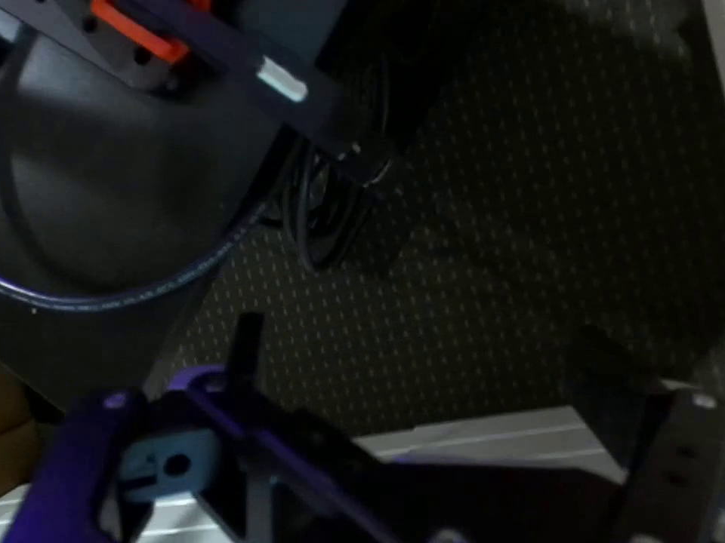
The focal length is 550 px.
The depth of pixel 451,240 is 0.941 m.
Pixel 606,308 appears at a camera distance of 0.899 m.
From the viewpoint of this photo, pixel 100,343 is 0.233 m away.
The camera is separated from pixel 180,53 by 0.199 m.
Relative to the camera, pixel 183,295 sits at a depth of 0.221 m.
Subtracting the depth of pixel 218,195 from that of pixel 646,213 gives 0.656 m.
distance from pixel 180,53 to pixel 451,240 is roughly 0.773 m
